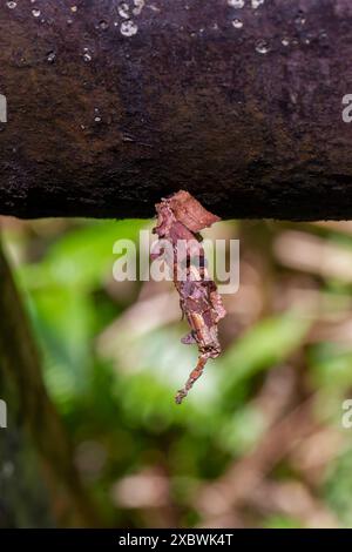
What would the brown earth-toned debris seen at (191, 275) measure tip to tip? 1.5 inches.
